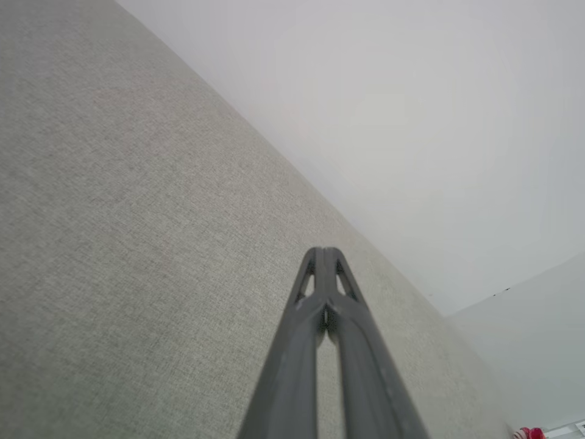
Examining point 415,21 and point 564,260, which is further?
point 564,260

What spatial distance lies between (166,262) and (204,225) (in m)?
0.047

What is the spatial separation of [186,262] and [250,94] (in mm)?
438

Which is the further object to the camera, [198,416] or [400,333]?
[400,333]

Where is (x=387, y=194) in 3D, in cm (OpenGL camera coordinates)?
(20.6, 5.5, -64.3)

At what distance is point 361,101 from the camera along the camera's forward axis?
0.545 m

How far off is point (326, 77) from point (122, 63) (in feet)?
1.106

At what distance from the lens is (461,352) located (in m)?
0.476

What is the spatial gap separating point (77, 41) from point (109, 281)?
0.785ft

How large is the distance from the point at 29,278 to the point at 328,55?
51.0cm

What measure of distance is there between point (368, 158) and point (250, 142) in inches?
11.83

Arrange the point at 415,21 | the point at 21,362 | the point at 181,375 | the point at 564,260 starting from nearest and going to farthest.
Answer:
the point at 21,362, the point at 181,375, the point at 415,21, the point at 564,260

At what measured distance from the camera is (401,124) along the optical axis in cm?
55.4

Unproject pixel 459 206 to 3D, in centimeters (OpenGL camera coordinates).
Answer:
(36.6, 2.9, -63.1)

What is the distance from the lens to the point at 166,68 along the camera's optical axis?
0.359 meters

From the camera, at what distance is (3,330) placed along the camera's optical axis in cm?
14.0

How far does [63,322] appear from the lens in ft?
0.513

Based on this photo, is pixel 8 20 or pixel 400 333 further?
pixel 400 333

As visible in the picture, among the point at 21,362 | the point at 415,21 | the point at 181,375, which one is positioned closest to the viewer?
the point at 21,362

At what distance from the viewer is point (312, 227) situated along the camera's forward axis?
35.9cm

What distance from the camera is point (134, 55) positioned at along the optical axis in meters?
0.330

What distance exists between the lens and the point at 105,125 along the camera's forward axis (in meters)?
0.240

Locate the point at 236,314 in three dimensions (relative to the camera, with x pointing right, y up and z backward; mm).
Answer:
(-39, -66, -220)
